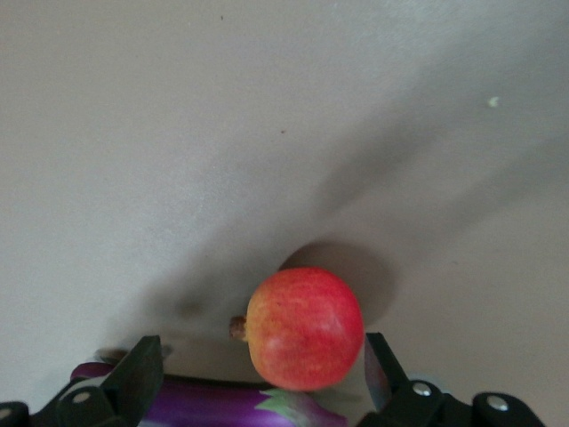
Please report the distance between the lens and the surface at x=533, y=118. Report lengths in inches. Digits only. 7.4
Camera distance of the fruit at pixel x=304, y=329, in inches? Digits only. 7.7
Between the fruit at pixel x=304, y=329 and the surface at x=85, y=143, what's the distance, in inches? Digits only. 8.0
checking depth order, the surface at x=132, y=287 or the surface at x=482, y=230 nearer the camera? surface at x=482, y=230
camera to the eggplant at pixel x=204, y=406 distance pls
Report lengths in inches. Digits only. 11.1
